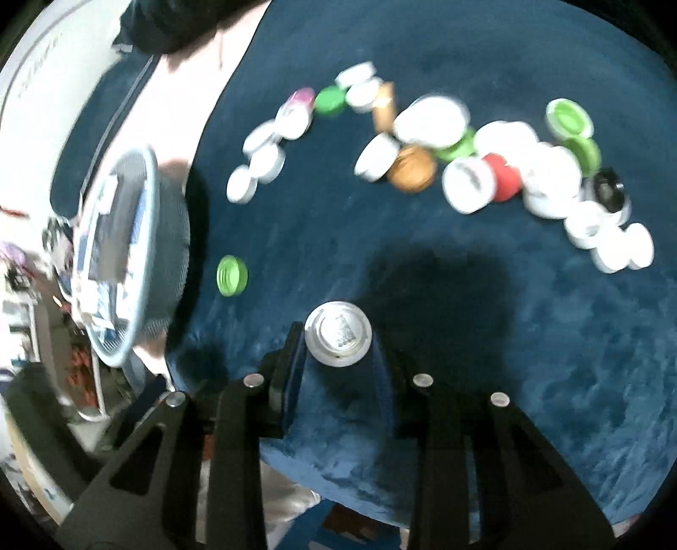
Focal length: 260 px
Is the spot at pixel (x=539, y=364) at less than 0.067 metres from the camera? Write 1 for yes and 0 for no.
0
Distance of the spot at pixel (x=496, y=351) from the lens?
Somewhere near 0.130 metres.
Who is nearer to the camera, the spot at pixel (x=294, y=270) or the spot at pixel (x=190, y=205)?
the spot at pixel (x=294, y=270)
Please report the distance between the lens and the spot at pixel (x=527, y=284).
Roughly 0.126 metres from the viewpoint.
For this image, determine the depth of the spot at pixel (x=365, y=244).
0.168 metres, roughly.
Tell me how far into the scene the spot at pixel (x=322, y=402) sits, measured from the camera.
Maybe 0.165 metres.
